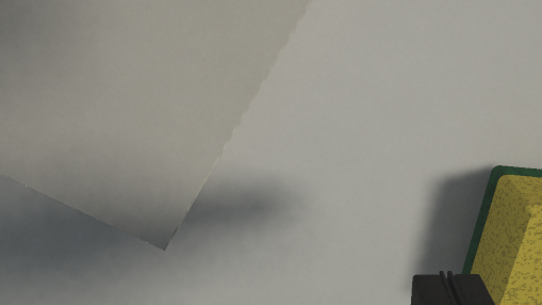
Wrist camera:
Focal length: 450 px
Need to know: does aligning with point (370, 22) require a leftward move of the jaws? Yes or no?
yes
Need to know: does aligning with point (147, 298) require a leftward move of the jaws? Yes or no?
yes
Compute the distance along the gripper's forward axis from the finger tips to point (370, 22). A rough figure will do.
60mm
